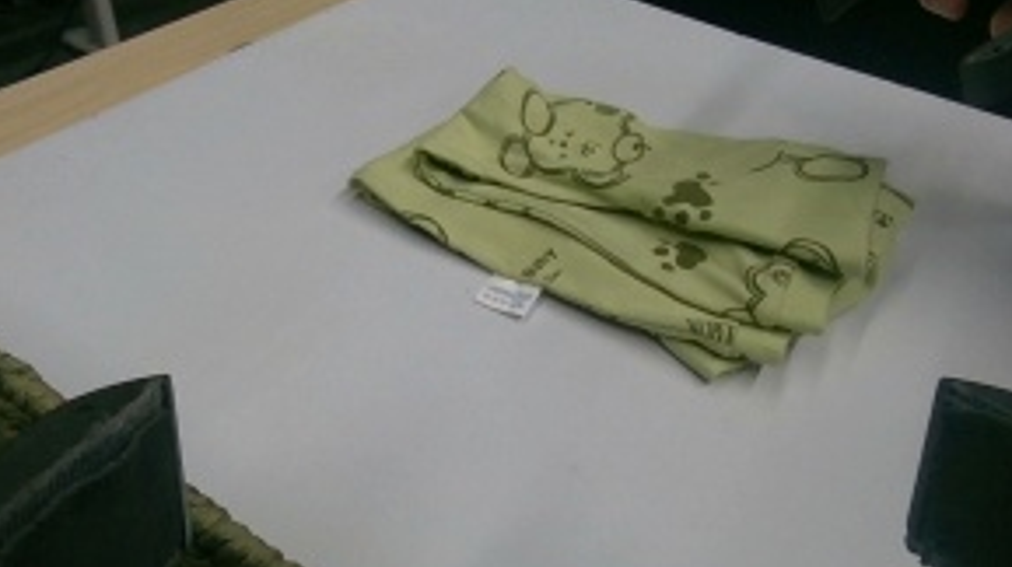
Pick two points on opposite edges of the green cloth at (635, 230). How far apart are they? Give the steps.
Physical size ~ 25.7 cm
Edge pixels: (365, 165), (869, 286)
Apparent size = sqrt((869 - 365)**2 + (286 - 165)**2) = 518 px
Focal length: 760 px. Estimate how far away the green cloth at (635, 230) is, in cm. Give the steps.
Depth = focal length * physical size / apparent size = 760 * 25.7 / 518 = 37.7 cm
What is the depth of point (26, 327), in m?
0.313
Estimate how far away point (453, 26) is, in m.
0.551
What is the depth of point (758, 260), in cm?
35.0
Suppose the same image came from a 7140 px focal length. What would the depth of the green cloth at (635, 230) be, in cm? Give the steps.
Depth = focal length * physical size / apparent size = 7140 * 25.7 / 518 = 354.2 cm
